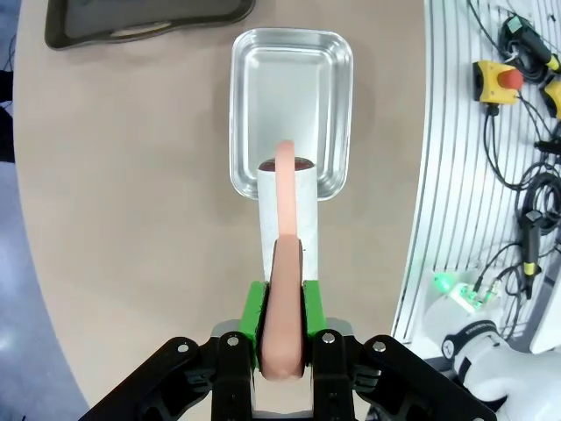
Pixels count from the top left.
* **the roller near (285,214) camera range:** 18.8 cm
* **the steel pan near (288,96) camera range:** 33.1 cm
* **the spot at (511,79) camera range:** 40.9 cm
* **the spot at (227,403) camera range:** 7.9 cm
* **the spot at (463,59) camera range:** 48.6 cm
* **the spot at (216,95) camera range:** 36.1 cm
